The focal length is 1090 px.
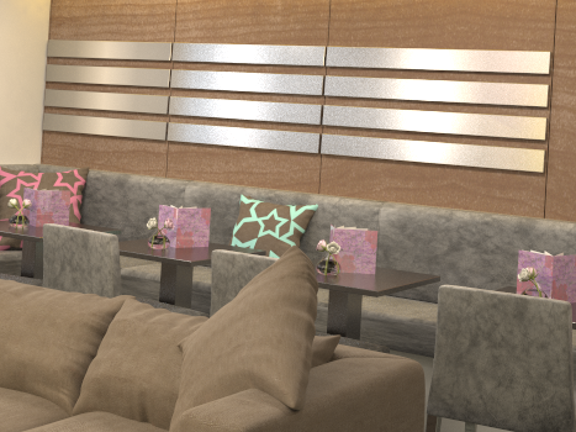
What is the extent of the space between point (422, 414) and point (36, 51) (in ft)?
12.4

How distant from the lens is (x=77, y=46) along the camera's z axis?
19.1 ft

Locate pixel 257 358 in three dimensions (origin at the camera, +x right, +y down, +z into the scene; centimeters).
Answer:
(-7, 31, 243)

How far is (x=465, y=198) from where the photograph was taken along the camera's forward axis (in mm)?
4715

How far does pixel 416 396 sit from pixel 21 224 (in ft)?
8.02

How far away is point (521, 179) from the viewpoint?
4579 millimetres

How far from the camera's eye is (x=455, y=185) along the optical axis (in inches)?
186

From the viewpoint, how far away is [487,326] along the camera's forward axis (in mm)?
3106

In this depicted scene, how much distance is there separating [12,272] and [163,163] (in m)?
0.92

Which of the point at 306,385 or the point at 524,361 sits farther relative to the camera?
the point at 524,361

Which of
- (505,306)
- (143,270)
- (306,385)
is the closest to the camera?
(306,385)

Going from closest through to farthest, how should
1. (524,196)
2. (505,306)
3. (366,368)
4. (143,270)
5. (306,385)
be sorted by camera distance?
(306,385) → (366,368) → (505,306) → (524,196) → (143,270)

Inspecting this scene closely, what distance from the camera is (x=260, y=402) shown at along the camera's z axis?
232cm

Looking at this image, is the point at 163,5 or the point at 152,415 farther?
the point at 163,5

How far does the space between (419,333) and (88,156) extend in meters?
2.37

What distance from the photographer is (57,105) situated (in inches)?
233

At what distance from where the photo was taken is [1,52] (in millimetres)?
5681

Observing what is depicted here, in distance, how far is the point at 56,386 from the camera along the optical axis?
3.04 meters

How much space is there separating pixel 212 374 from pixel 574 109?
2.45m

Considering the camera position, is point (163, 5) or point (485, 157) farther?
point (163, 5)

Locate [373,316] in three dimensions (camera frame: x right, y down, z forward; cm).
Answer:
(33, 39, 434)

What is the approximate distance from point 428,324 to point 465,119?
0.97m

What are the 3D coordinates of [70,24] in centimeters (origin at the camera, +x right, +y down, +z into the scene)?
(-119, -104, 586)
